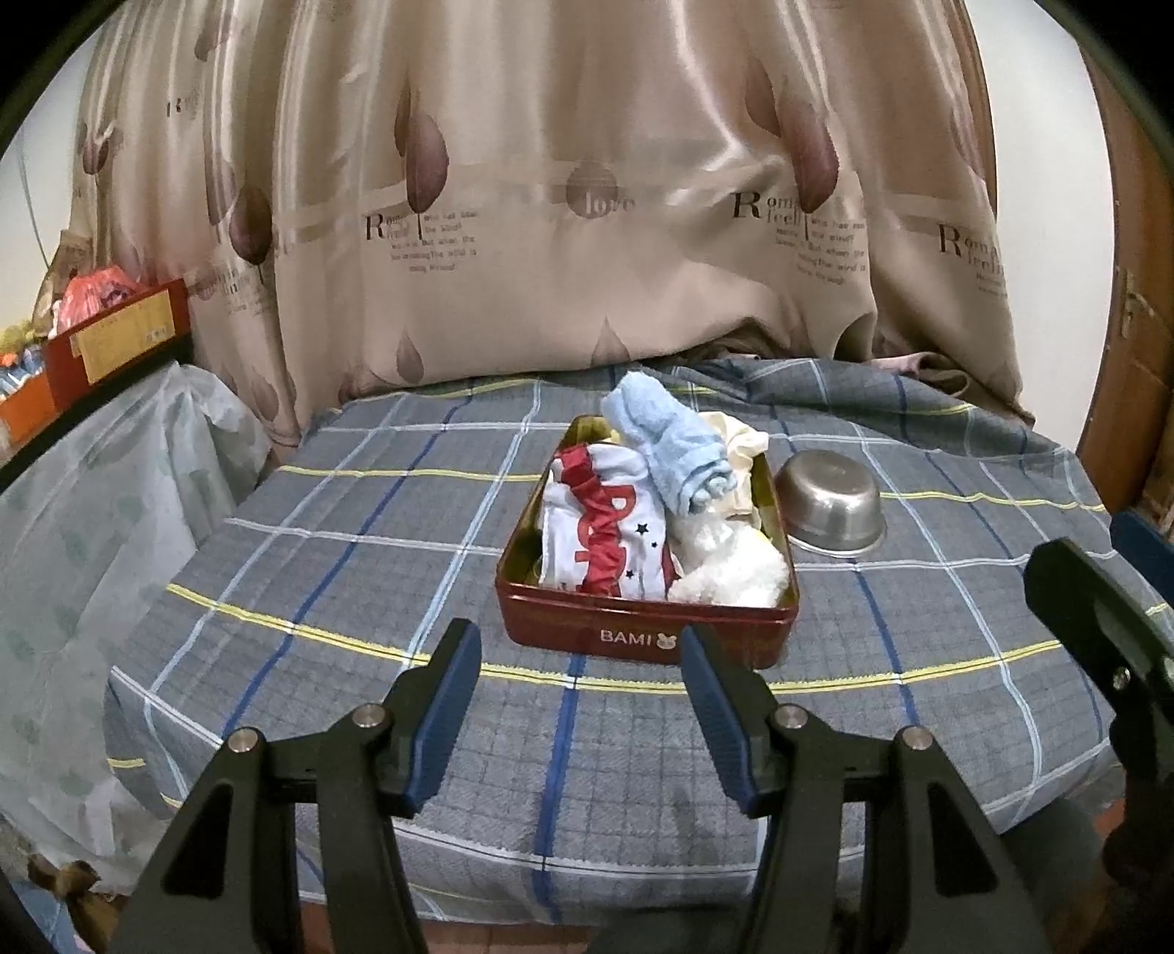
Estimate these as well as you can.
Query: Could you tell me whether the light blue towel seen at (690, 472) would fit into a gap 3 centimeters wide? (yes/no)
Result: No
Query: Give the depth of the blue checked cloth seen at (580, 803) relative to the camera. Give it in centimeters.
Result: It's roughly 18.5 centimeters from the lens.
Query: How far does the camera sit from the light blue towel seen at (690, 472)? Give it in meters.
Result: It's roughly 0.278 meters from the lens.
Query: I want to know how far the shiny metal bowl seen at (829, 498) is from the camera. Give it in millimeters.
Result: 328 millimeters.
